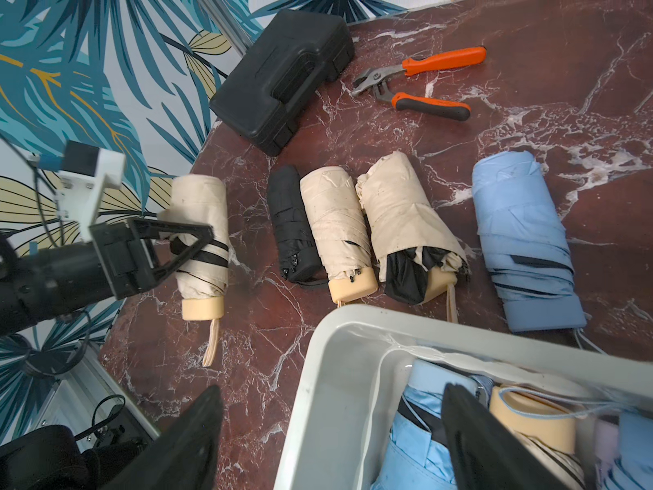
Query: Up or down in the image to point at the smooth plastic handle seen at (x=466, y=57)?
A: down B: up
Result: B
Query: I'm aiming for the smooth plastic handle seen at (x=466, y=57): left or right from here?
A: right B: left
Result: A
Query: Give me the depth of the smooth plastic handle seen at (x=466, y=57).
A: 14.3in B: 24.6in
Result: A
